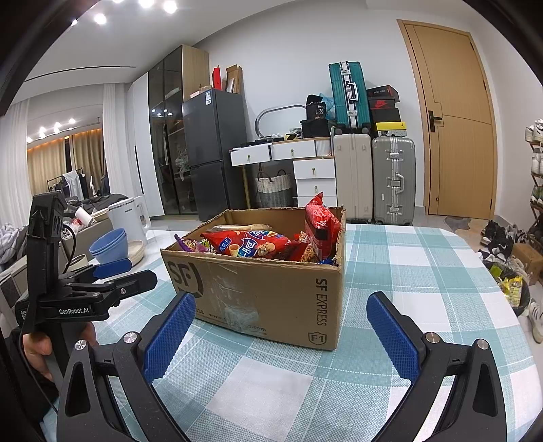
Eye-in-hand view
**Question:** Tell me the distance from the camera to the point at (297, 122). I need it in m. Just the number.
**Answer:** 2.23

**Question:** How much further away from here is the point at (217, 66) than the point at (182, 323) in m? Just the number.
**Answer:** 2.22

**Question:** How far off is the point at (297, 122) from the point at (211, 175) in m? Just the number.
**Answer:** 1.24

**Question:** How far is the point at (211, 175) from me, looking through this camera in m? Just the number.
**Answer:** 2.40

